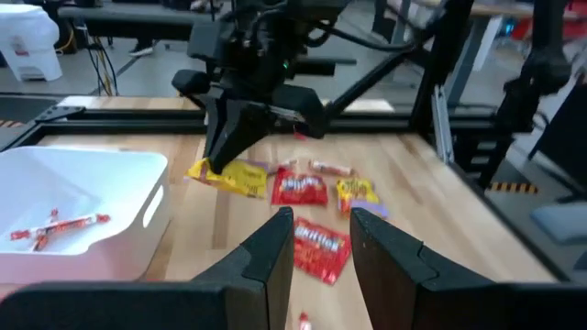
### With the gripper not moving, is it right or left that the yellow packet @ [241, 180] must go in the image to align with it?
Right.

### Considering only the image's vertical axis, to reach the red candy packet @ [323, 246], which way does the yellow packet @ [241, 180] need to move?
Down.

